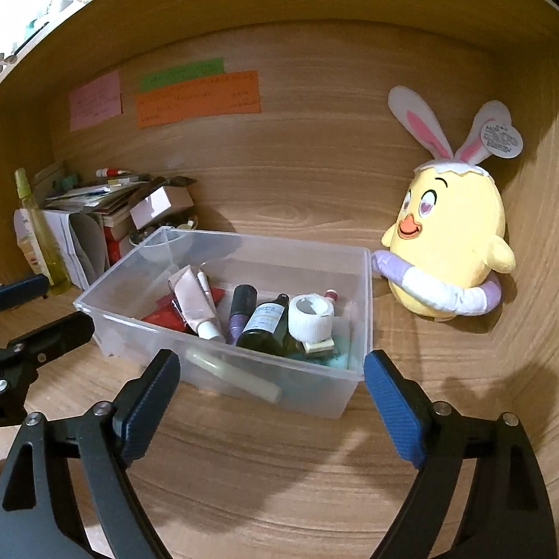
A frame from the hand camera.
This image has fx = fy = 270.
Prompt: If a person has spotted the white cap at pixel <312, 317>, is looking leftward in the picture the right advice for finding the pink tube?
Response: yes

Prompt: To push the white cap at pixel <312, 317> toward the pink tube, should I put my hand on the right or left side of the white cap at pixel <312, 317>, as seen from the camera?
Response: right

